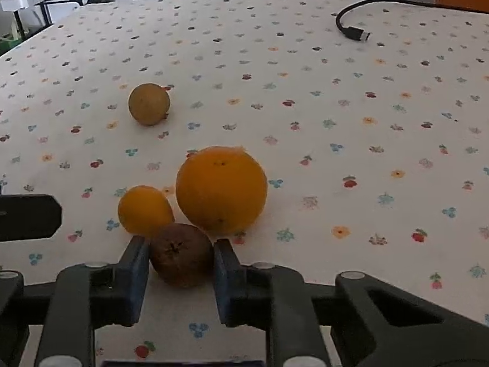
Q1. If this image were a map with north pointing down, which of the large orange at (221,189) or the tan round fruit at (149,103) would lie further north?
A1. The large orange

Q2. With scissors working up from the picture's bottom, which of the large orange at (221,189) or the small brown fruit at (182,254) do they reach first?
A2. The small brown fruit

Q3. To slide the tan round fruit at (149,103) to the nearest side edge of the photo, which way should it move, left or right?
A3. Left

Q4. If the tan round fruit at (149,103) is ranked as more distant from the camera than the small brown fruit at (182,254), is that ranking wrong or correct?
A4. Correct

